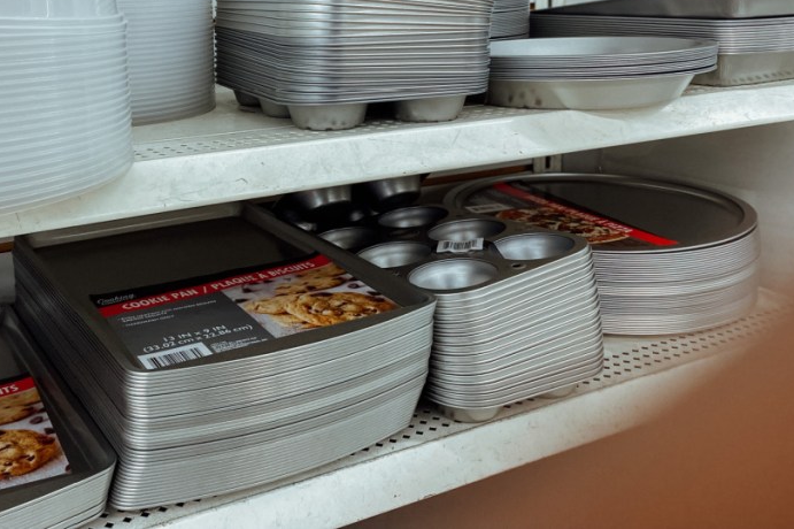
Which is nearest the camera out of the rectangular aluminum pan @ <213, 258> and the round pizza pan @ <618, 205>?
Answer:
the rectangular aluminum pan
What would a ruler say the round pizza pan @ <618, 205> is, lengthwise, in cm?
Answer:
28.4 cm
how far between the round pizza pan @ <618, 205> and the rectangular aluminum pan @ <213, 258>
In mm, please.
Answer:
424 mm
